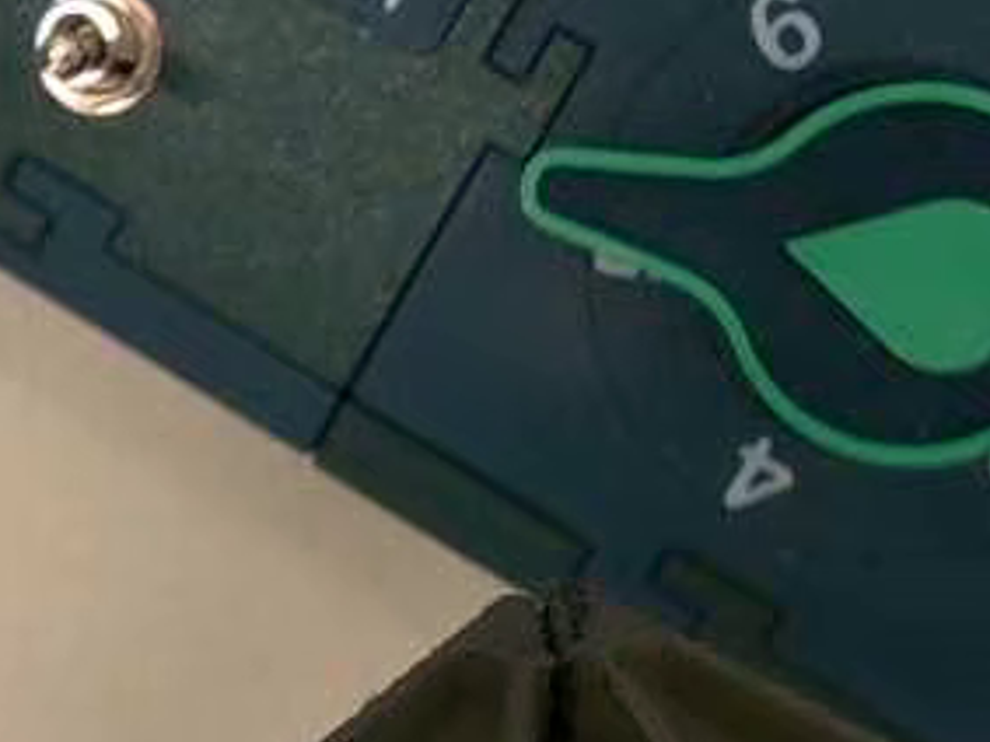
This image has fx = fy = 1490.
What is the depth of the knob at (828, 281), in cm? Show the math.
Physical span ≈ 3.9 cm
Edges: (799, 120), (863, 465)
Span in pixels = sqrt((863 - 799)^2 + (465 - 120)^2) = 351 px
Distance from the camera = focal length * physical span / span in pixels = 1490 * 3.9 / 351 = 16.6 cm
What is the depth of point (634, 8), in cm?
18.2
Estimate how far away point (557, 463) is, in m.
0.191
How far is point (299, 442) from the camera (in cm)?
19.7
